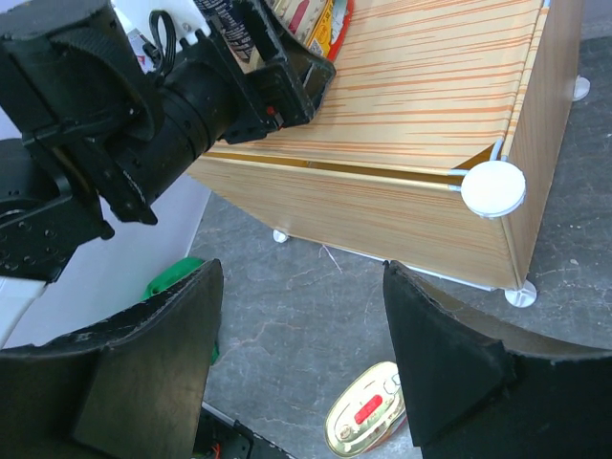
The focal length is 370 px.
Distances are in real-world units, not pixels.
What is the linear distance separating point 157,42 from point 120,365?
25.5 cm

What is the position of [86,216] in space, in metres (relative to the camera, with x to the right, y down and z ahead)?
(-0.128, -0.008, 0.217)

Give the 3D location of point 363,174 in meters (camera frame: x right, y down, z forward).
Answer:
(0.045, -0.043, 0.288)

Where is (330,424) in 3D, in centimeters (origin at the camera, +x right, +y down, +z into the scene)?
(3.4, 26.4, 50.6)

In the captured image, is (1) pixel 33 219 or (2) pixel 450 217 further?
(2) pixel 450 217

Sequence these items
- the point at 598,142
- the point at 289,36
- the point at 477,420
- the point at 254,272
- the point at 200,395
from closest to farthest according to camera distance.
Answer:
the point at 477,420
the point at 200,395
the point at 289,36
the point at 598,142
the point at 254,272

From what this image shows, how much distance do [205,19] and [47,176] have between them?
13.8cm

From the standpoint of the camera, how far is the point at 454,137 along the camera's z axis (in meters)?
0.255

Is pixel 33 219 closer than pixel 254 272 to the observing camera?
Yes

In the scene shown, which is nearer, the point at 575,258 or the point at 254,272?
the point at 575,258

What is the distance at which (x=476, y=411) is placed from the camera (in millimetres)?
71

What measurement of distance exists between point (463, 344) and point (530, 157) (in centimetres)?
28.8

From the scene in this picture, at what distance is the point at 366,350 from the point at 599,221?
1.132 ft

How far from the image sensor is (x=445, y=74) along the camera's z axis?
281mm

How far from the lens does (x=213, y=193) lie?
887 millimetres

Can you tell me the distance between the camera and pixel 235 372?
67.2 centimetres

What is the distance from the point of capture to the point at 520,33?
0.260 metres

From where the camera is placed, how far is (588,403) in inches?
1.90

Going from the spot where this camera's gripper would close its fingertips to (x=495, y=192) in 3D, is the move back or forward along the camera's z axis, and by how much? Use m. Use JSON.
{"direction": "forward", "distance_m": 0.073}

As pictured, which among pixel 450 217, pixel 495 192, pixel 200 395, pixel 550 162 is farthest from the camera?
pixel 550 162

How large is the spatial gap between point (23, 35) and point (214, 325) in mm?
150

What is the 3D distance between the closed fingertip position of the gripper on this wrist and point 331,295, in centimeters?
48.1

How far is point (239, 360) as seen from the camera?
0.678 m

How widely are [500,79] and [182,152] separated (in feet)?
0.726

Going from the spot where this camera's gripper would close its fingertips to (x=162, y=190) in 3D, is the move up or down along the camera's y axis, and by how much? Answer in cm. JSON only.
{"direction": "up", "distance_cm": 4.3}

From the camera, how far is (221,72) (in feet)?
0.854

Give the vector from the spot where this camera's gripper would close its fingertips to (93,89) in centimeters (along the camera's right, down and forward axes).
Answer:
(-10.3, -8.7, 3.3)
